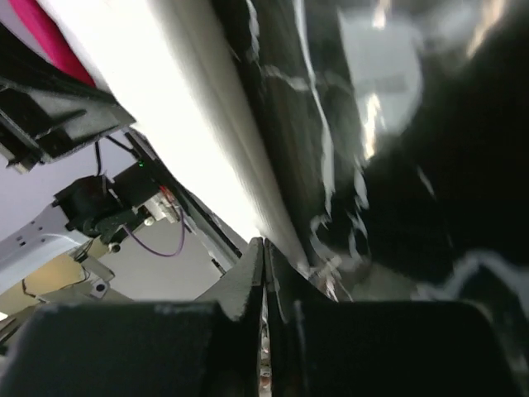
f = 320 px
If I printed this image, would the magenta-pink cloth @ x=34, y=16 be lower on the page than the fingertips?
no
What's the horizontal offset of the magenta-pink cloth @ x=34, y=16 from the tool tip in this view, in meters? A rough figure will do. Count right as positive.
-0.27
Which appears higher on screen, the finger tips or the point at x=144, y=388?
the finger tips
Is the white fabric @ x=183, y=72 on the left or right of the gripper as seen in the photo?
left
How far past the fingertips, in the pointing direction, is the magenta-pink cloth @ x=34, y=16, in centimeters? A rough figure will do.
32
